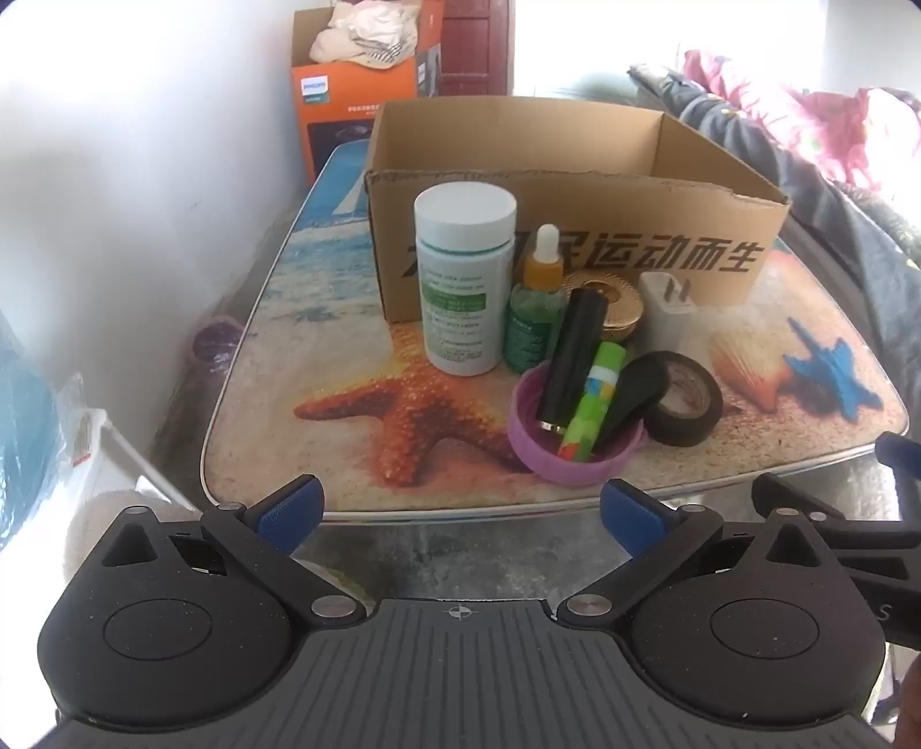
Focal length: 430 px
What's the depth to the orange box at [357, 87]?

1070 mm

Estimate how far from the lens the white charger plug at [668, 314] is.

235 mm

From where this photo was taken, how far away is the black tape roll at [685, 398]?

242 mm

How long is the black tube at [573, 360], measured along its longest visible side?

78 mm

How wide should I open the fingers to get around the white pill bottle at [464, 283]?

48 mm

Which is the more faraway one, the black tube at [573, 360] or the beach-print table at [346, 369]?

the beach-print table

